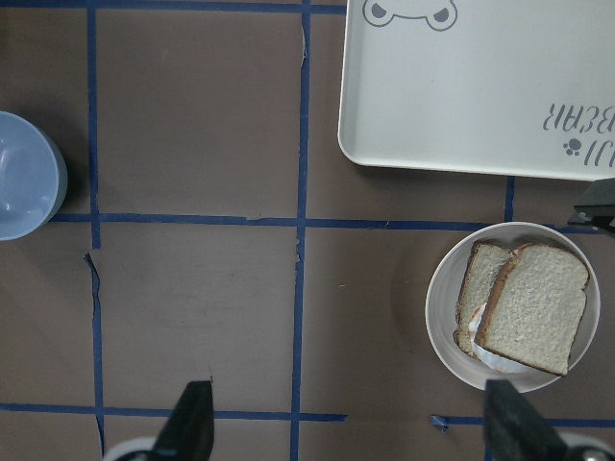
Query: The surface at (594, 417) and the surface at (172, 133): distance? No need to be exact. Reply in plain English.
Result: The estimated distance from the surface at (172, 133) to the surface at (594, 417) is 61 cm.
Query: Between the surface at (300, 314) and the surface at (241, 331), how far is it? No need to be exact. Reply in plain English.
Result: The distance of the surface at (241, 331) from the surface at (300, 314) is about 7 cm.
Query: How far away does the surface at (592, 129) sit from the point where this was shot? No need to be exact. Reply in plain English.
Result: The distance from the camera to the surface at (592, 129) is 51 cm.
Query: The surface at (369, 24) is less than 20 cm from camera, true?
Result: no
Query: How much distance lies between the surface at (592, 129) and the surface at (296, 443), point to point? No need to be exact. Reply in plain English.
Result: Straight-line distance, the surface at (592, 129) to the surface at (296, 443): 51 cm.
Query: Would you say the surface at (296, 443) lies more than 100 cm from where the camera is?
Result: no
